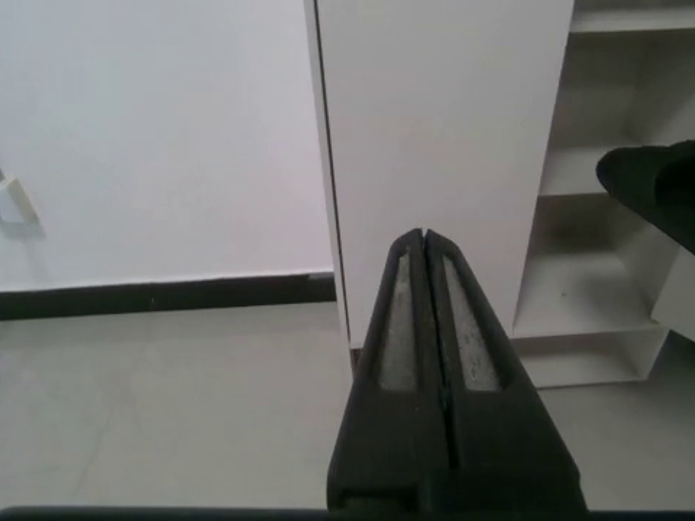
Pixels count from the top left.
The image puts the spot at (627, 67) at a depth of 62.5 cm.
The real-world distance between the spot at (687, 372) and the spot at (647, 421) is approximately 12.5 cm.
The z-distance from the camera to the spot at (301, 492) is 59.7 cm.
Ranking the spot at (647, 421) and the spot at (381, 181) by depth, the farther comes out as the spot at (647, 421).
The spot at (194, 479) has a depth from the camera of 62.2 cm.
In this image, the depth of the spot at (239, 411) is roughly 69.4 cm.
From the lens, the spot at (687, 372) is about 69.4 cm away.
